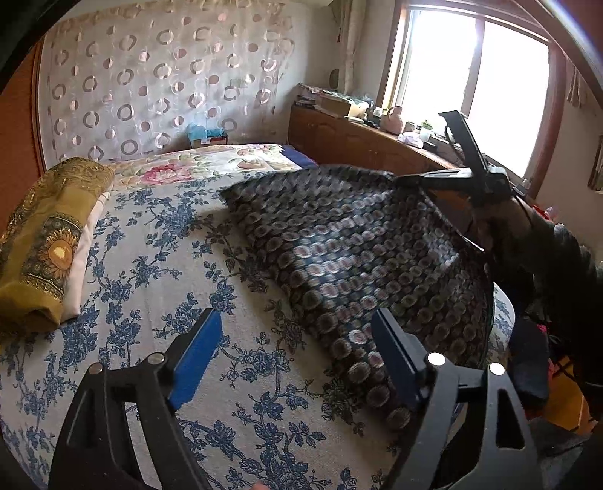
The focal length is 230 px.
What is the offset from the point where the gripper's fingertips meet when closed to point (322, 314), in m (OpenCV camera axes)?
(0.021, 0.013, 0.049)

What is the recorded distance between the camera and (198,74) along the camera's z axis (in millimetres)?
1345

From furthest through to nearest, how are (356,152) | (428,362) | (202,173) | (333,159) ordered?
(333,159) → (356,152) → (202,173) → (428,362)

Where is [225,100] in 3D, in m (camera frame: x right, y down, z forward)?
(-0.606, -1.329, 1.626)

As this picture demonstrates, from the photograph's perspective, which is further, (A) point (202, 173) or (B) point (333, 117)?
(B) point (333, 117)

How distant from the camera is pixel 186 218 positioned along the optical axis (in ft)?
0.89

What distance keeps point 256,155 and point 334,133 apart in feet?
2.63

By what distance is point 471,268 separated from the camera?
228 millimetres

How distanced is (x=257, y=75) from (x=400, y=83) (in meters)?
1.26

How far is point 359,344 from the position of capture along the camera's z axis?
0.525ft

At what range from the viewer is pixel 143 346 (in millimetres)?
141

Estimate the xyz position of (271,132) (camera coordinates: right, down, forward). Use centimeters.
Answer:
(-23.5, -119.0, 204.0)

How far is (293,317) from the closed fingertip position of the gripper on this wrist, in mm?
65

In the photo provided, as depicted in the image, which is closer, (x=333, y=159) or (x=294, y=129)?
(x=333, y=159)

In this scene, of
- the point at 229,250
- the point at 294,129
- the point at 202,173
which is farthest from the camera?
the point at 294,129

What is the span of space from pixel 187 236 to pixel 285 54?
87.96 inches

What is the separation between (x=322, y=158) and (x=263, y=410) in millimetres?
1991

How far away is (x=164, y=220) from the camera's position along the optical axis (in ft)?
0.86

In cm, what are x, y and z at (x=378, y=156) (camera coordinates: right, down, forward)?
(56.3, -66.7, 142.1)

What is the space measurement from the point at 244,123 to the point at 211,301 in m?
2.10

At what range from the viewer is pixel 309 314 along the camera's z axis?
185 millimetres

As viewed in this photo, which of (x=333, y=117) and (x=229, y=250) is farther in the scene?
(x=333, y=117)

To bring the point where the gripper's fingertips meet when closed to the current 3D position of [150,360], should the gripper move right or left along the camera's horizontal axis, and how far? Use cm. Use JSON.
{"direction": "left", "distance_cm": 5.3}

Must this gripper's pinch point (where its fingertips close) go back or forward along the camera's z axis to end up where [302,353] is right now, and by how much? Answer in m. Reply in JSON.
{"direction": "forward", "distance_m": 0.037}

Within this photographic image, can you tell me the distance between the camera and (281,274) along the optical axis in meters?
0.21

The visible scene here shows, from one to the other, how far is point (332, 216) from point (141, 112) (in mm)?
1971

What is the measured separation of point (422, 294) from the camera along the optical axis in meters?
0.21
